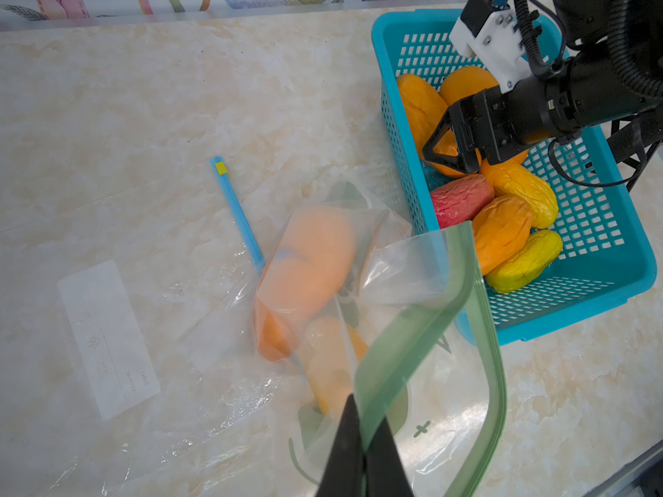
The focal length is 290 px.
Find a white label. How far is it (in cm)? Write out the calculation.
Position in the image: (105, 336)
Opposite edges: (86, 269), (131, 406)
Span in the image = √((131 − 86)² + (406 − 269)²) = 144 px
True span ≈ 13.6 cm
Depth = focal length × true span ÷ span in the image = 290 × 13.6 ÷ 144 = 27.4 cm
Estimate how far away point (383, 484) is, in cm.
6.1
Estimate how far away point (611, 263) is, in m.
0.333
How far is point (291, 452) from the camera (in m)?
0.293
